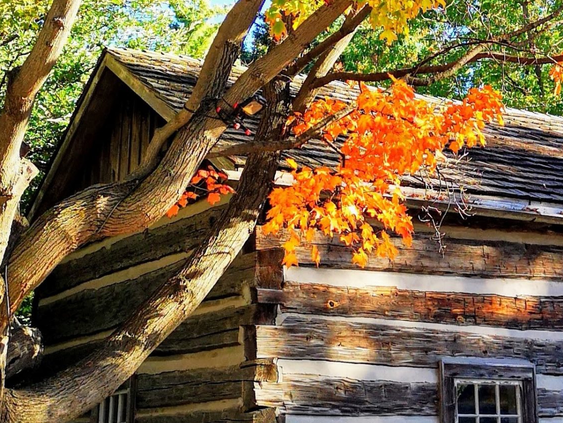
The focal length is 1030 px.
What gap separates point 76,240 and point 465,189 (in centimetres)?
418

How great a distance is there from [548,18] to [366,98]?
148 centimetres

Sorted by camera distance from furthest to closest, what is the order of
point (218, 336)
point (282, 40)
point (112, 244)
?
point (112, 244), point (218, 336), point (282, 40)

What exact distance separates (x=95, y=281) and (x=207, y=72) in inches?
207

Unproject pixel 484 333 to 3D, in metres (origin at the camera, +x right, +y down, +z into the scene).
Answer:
(1.97, 1.18, 9.92)

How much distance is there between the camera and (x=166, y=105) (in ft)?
33.4

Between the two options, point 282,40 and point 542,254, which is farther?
point 542,254

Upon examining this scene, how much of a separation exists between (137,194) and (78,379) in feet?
4.42

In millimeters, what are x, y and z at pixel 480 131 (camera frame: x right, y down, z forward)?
(1655, -668, 8576)

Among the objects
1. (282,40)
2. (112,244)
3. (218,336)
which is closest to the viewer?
(282,40)

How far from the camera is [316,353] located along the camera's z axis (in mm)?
9132

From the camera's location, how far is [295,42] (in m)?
6.98

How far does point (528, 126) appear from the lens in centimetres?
1403

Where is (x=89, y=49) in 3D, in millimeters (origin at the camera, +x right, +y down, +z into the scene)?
(-3580, -3015, 20078)

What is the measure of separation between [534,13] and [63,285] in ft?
45.6

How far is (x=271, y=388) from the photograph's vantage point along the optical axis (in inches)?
348

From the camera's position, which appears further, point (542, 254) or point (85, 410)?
point (542, 254)

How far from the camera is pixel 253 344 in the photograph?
8.96 meters

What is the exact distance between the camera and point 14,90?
6661 mm

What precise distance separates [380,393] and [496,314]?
1.58 meters

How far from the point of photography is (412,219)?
9.79 m

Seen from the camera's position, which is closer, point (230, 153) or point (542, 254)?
point (230, 153)

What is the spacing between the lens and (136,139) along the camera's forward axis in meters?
11.6
